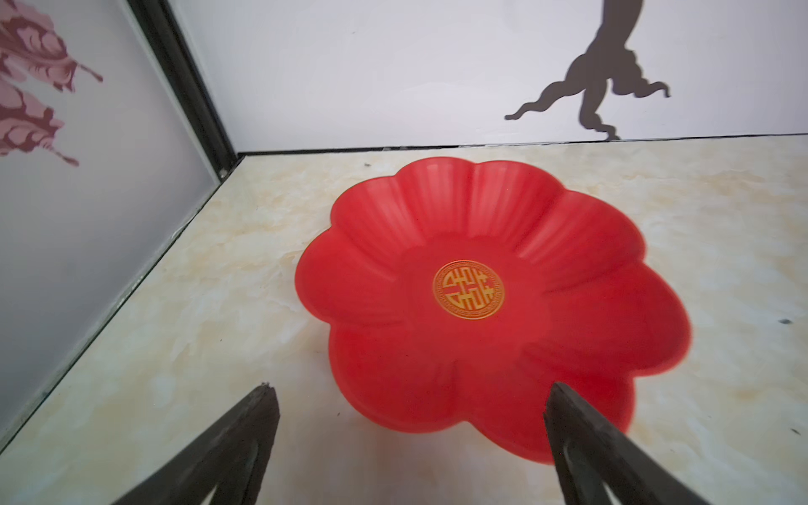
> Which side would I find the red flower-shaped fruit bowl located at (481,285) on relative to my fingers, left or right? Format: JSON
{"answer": "right"}
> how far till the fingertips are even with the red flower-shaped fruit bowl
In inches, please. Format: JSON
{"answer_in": 5.6}
